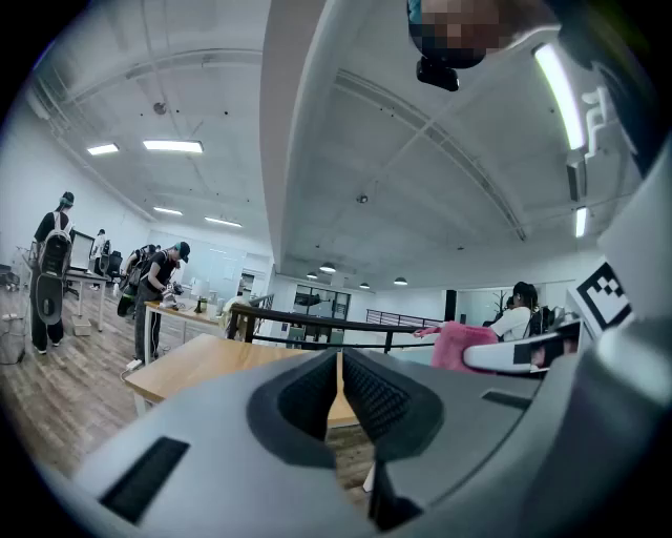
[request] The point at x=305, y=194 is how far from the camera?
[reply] Roughly 353.8 cm.
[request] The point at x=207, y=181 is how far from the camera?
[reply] Roughly 326.7 cm.
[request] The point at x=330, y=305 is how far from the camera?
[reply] Roughly 642.1 cm.
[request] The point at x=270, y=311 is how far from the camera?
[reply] Roughly 125.6 cm.
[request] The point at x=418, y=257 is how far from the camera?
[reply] Roughly 565.0 cm.
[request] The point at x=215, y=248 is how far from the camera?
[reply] Roughly 473.8 cm.
